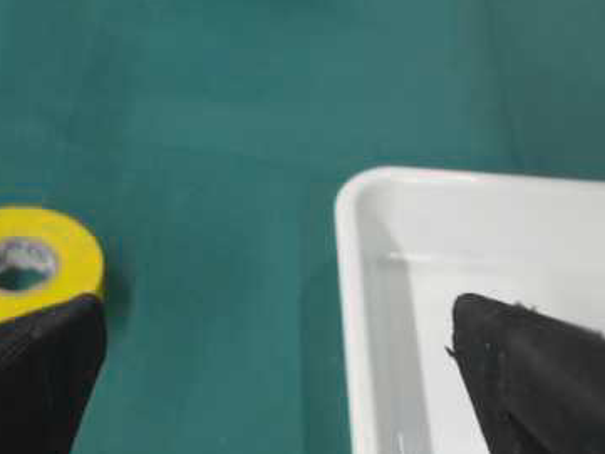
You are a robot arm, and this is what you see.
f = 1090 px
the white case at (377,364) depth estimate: 43.7 centimeters
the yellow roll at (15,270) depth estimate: 48.0 centimeters
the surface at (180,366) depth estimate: 45.5 centimeters
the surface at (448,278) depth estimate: 51.1 centimeters
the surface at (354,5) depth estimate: 67.2 centimeters
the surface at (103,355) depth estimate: 15.6 centimeters
